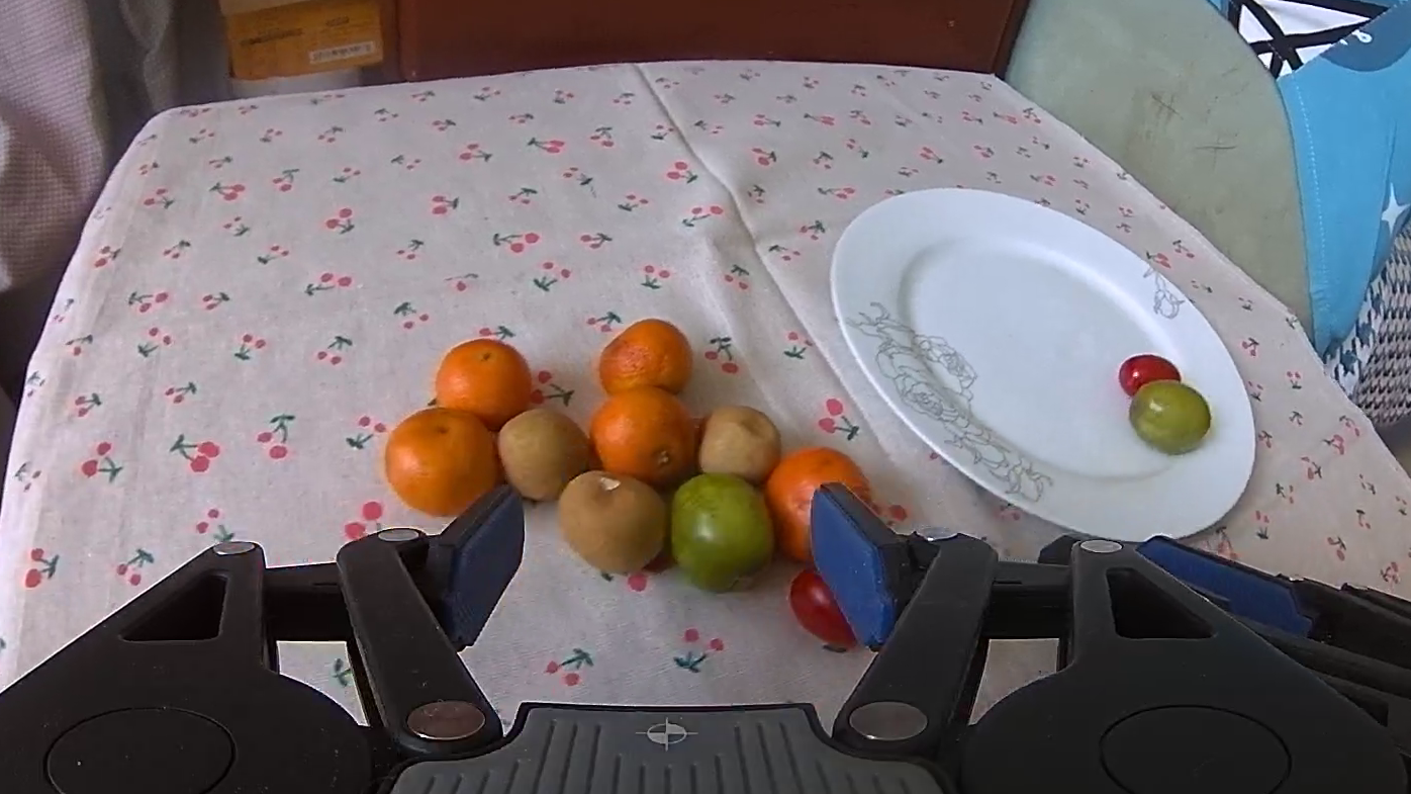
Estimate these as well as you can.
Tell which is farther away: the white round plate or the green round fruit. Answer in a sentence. The more distant is the white round plate.
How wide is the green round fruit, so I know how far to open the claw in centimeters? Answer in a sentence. I'd put it at 2.8 centimetres.
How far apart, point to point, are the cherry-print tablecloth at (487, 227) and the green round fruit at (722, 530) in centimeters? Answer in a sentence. The distance is about 17.3 centimetres.
